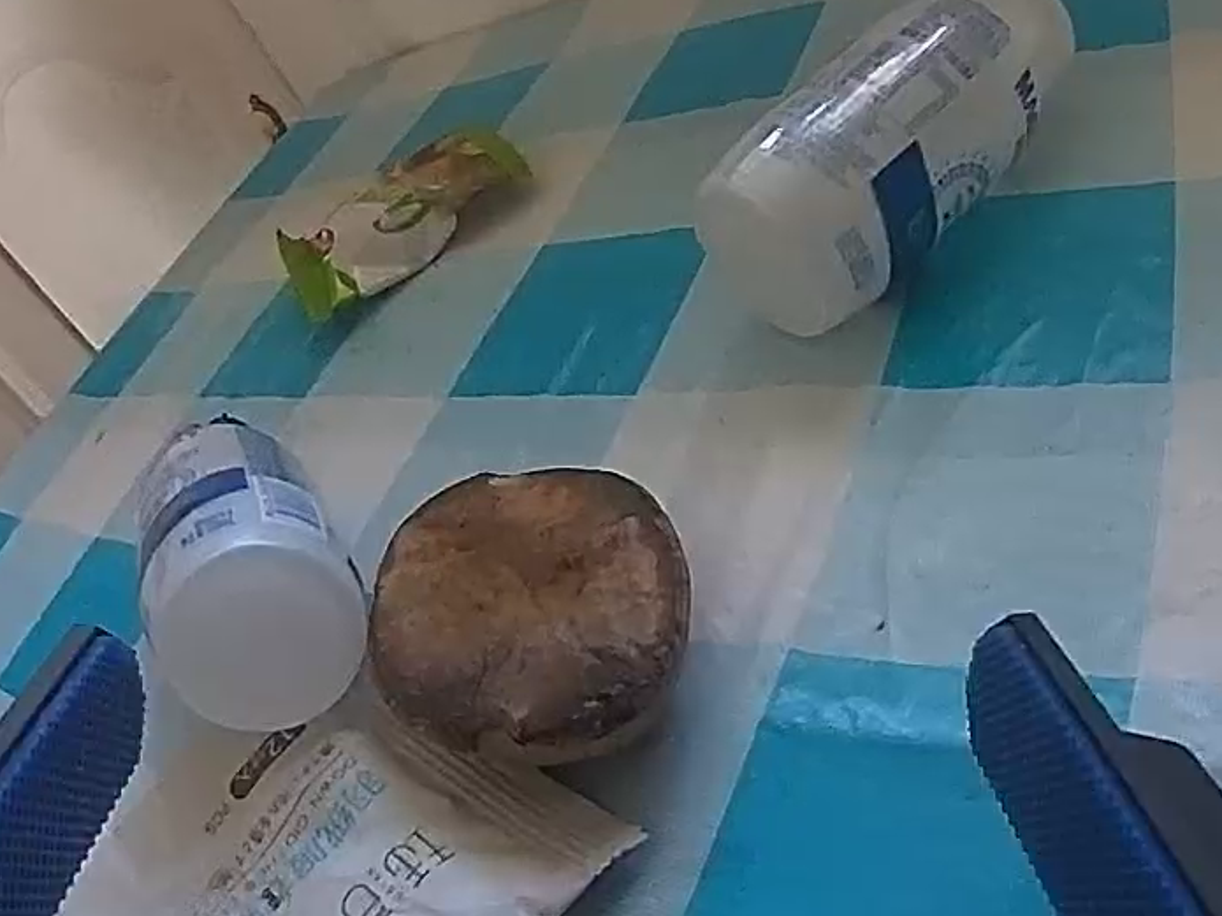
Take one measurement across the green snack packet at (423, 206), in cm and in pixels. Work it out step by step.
Actual span ≈ 8.1 cm
Opposite edges: (291, 285), (518, 151)
Span in the image = √((518 - 291)² + (285 - 151)²) = 264 px
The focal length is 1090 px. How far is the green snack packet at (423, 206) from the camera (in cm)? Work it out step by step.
Depth = focal length · actual span / span in the image = 1090 · 8.1 / 264 = 33.4 cm
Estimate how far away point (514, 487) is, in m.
0.20
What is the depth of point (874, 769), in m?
0.14
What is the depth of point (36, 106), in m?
0.65
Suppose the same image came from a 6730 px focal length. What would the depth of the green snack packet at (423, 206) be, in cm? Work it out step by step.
Depth = focal length · actual span / span in the image = 6730 · 8.1 / 264 = 206.5 cm
